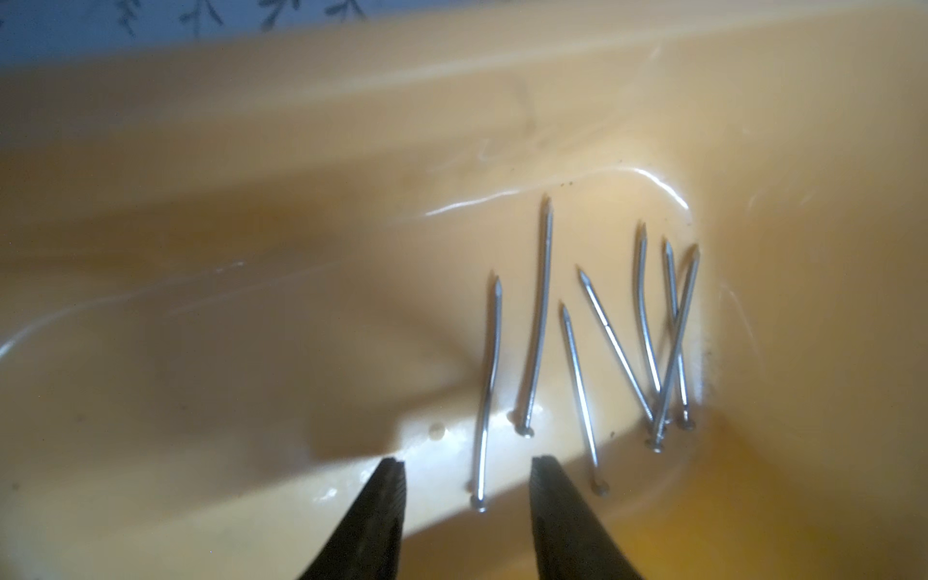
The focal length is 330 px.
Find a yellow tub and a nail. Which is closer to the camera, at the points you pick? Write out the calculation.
Yellow tub: at (268, 206), depth ≈ 8.0 cm
Nail: at (478, 500), depth ≈ 11.4 cm
Compare the depths: 8.0 < 11.4
Answer: yellow tub
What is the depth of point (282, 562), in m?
0.099
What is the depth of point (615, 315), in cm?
11.5
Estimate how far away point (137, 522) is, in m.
0.086
